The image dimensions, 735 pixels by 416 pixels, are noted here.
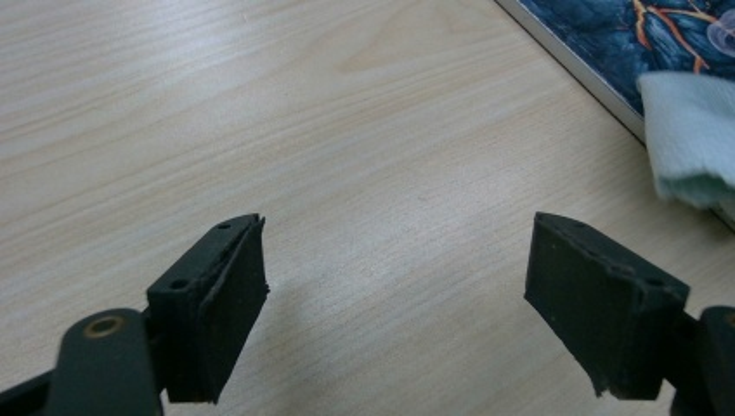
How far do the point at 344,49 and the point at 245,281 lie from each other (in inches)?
4.90

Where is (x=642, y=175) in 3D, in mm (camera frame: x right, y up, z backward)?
(104, 12, -141)

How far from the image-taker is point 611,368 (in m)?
0.07

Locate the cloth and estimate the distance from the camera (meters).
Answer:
(690,137), 0.115 meters

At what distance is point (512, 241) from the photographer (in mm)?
129

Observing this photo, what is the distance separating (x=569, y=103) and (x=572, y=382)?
0.358ft

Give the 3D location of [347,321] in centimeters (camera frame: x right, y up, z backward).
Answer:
(-0.6, -3.5, -11.6)

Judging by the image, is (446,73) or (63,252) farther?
(446,73)

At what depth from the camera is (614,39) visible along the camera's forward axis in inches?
6.38

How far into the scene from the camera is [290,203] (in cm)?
13.4

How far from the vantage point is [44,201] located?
0.13 metres

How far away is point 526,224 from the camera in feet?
0.43

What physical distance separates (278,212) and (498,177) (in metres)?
0.08

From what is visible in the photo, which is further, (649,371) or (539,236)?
(539,236)

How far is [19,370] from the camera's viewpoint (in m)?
0.11

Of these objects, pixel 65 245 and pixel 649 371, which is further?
pixel 65 245

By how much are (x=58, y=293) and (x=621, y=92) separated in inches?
8.37

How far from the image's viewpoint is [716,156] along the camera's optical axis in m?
0.11
